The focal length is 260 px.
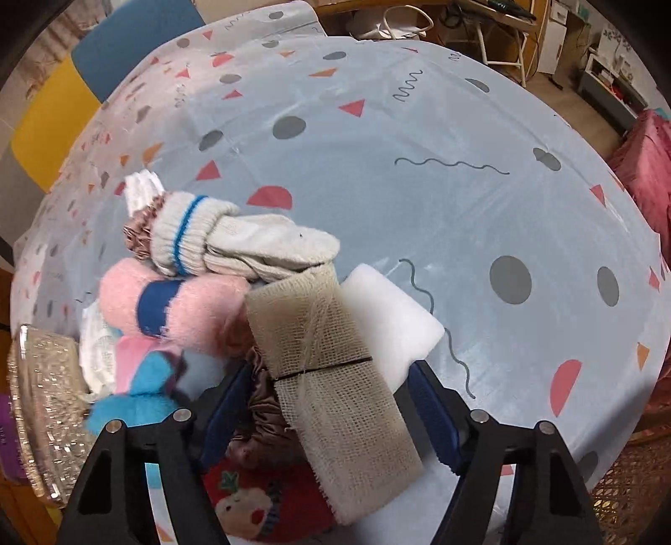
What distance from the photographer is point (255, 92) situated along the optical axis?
0.229 metres

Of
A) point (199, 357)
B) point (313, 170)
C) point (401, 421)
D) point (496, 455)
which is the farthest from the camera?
point (313, 170)

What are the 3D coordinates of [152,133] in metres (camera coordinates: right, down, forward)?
(-0.220, -0.199, 0.217)

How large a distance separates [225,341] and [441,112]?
24.6 cm

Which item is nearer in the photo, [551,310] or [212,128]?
[551,310]

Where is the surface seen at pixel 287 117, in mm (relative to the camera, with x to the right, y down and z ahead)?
(-40, -168, 203)

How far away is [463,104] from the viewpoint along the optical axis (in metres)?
0.171

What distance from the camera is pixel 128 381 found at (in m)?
0.129

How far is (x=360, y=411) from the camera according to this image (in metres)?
0.088

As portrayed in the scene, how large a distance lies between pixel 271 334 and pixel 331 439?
4.8 cm

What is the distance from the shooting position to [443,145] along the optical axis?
0.163m

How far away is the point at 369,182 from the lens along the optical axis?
16.5 centimetres

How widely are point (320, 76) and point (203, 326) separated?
0.945ft

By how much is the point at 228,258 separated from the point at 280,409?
0.086m

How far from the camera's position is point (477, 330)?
0.126m

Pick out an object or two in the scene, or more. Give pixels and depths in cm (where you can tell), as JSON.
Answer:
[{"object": "light sheet", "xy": [420, 126], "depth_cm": 17.2}, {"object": "brown satin scrunchie", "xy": [264, 419], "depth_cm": 10.1}, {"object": "blue band", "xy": [155, 307]}, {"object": "white foam block", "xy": [390, 319], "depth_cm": 11.9}, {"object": "folded beige gauze cloth", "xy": [331, 377], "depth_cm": 9.5}, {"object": "glittery tray", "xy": [42, 403]}]

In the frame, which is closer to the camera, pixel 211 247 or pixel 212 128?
pixel 211 247

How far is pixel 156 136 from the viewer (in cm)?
21.6
